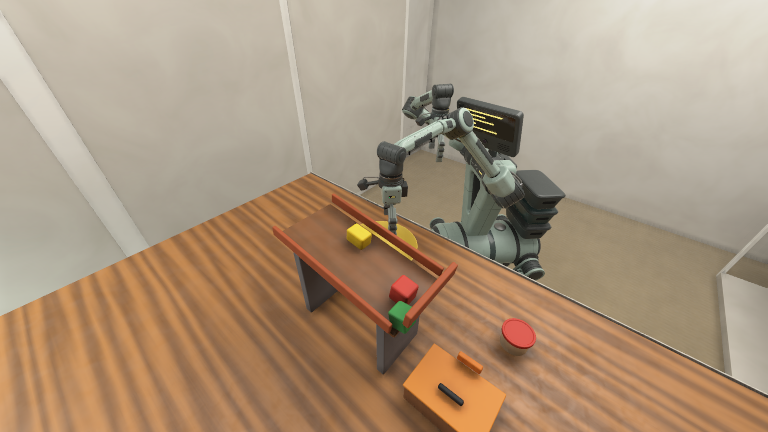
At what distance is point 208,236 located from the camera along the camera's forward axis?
115.9 centimetres

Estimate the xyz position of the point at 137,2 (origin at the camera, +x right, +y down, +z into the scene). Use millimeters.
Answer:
(-984, -852, 1184)

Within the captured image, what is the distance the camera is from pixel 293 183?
4.877 feet

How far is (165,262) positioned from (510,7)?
2.953m

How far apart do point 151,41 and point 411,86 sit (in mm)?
2262

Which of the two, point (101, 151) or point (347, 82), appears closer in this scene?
point (101, 151)

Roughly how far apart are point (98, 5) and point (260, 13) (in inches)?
26.16

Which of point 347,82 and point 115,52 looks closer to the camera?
point 115,52

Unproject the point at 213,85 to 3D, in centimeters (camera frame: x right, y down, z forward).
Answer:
(-86.6, -66.3, 150.8)

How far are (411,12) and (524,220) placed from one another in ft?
7.282

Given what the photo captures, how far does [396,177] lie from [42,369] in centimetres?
101.9

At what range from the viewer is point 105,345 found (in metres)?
0.799

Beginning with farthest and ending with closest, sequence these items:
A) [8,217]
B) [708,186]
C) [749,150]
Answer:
[708,186] > [749,150] > [8,217]

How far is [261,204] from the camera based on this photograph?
133.7 cm

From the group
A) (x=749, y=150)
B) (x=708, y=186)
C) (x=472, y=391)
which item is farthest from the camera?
(x=708, y=186)

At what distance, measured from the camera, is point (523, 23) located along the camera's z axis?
7.969 ft

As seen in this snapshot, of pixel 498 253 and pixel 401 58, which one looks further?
pixel 401 58

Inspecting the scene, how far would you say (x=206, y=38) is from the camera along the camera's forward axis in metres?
1.407

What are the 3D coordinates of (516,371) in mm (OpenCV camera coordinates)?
(337, 395, 754)

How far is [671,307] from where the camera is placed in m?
1.846

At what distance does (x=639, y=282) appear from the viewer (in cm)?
200.5

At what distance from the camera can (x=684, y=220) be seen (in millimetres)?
2343

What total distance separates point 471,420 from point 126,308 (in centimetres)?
100.6
